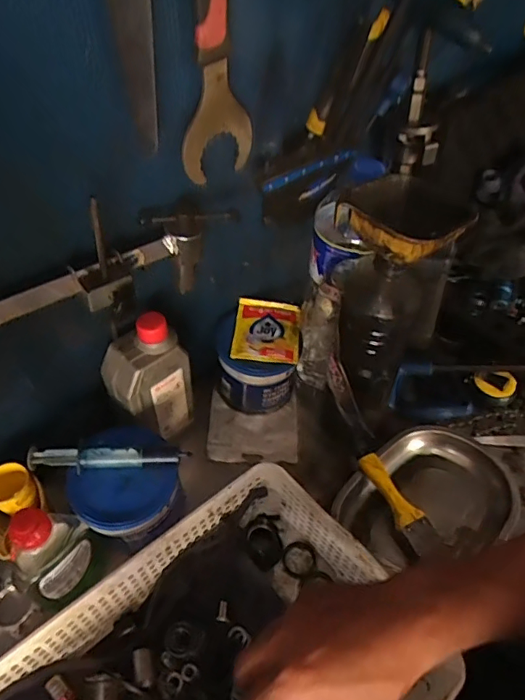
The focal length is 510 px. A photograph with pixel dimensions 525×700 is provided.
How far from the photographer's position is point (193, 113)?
434 millimetres

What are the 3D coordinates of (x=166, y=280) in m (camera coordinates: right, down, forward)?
(-0.098, -0.072, 0.521)

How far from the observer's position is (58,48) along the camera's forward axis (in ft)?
1.21

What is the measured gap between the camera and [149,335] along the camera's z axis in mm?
503

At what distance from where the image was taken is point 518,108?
70.5 cm

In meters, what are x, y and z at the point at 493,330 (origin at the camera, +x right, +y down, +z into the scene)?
(0.324, -0.028, 0.715)

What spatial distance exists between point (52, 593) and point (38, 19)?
46.6 cm

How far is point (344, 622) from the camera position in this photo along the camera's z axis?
33.9 cm

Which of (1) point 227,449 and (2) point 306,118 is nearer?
(2) point 306,118

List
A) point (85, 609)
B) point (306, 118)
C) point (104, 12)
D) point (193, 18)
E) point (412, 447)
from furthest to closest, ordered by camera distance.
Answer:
point (412, 447) > point (306, 118) > point (85, 609) > point (193, 18) > point (104, 12)

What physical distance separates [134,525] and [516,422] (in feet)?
1.56

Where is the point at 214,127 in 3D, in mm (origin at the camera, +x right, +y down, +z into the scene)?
(-43, -198, 454)

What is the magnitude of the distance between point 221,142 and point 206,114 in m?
0.03

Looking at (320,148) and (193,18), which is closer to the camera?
(193,18)

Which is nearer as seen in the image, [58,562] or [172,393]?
[58,562]

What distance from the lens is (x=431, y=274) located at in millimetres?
636

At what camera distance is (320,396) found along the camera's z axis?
2.198 ft

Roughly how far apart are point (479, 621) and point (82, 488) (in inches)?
13.68

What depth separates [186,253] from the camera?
0.50 metres

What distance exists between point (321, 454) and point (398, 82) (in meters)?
0.42

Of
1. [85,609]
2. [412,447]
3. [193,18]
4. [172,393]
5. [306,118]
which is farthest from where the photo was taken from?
[412,447]

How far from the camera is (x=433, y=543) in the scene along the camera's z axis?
52.9 centimetres

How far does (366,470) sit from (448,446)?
117 mm
